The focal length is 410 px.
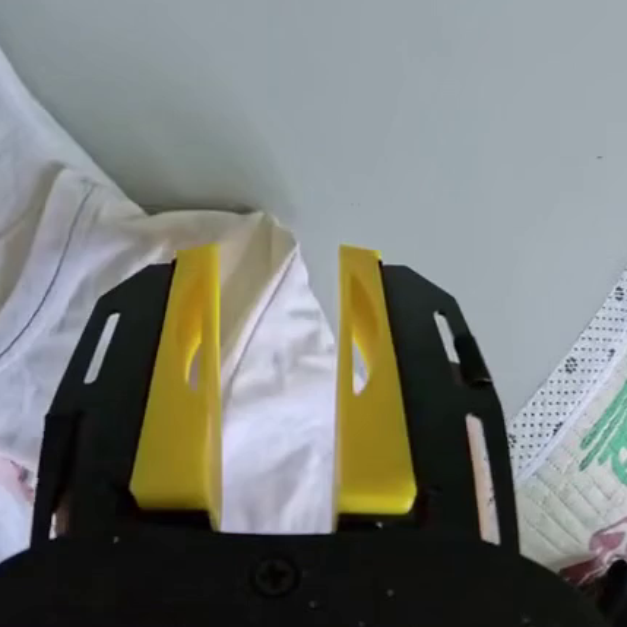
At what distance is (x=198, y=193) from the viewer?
0.623 feet

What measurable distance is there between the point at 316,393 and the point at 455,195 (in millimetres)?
127

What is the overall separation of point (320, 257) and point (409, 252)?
0.152 ft

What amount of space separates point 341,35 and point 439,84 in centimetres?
6.2

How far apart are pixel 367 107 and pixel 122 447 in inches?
7.82

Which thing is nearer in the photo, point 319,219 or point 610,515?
point 319,219

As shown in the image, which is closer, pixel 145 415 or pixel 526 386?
pixel 145 415

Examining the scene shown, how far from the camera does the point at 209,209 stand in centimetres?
19.2

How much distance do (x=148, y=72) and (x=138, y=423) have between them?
0.630 feet

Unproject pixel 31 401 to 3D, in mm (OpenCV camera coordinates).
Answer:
(-146, 50, 182)

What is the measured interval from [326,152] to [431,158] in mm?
58

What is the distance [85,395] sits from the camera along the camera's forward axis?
2.86 inches

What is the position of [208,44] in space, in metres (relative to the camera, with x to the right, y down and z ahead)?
(-0.055, -0.143, 0.184)

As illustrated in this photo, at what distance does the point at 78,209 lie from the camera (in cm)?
17.6

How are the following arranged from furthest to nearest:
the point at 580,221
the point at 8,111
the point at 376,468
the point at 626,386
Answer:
the point at 626,386
the point at 580,221
the point at 8,111
the point at 376,468

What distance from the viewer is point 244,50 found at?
0.187 meters

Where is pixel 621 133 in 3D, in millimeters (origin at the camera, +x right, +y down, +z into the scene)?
(221, -117, 224)

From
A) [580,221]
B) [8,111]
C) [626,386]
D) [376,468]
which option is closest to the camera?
[376,468]

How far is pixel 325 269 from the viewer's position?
0.198m

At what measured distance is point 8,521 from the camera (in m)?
0.186

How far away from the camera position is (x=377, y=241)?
0.201 metres

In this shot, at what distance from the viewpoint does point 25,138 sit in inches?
6.77

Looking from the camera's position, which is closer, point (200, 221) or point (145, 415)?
point (145, 415)
